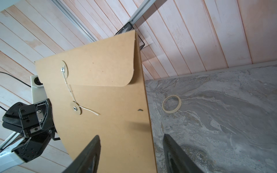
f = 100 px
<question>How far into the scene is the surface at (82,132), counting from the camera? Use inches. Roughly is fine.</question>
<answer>7</answer>
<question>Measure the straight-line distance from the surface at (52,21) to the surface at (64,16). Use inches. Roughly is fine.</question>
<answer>4</answer>
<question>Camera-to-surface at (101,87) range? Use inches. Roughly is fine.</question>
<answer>4</answer>
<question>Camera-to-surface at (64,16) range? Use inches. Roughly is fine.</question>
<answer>30</answer>
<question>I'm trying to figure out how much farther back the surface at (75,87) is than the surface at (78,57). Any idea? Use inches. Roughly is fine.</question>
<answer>1</answer>
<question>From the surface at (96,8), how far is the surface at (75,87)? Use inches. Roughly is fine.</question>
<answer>25</answer>
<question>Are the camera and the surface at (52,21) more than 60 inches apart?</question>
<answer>Nope</answer>
